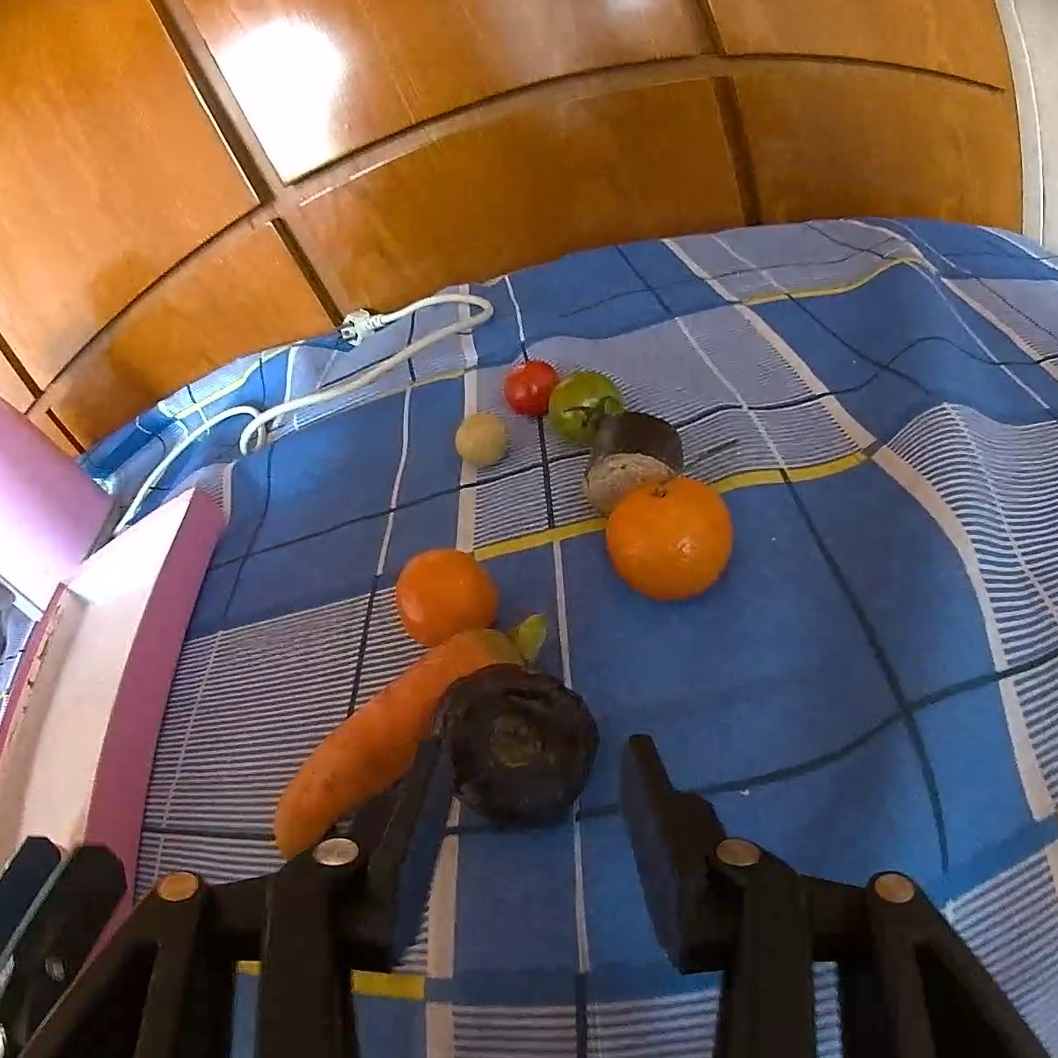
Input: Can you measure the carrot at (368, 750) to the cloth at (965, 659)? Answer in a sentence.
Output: The 3D distance between the carrot at (368, 750) and the cloth at (965, 659) comes to 16.7 centimeters.
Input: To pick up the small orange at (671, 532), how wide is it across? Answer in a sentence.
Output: The small orange at (671, 532) has a width of 3.9 centimeters.
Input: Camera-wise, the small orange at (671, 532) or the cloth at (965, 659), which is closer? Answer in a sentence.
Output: Weighing the small orange at (671, 532) against the cloth at (965, 659) for camera distance, the nearer is the cloth.
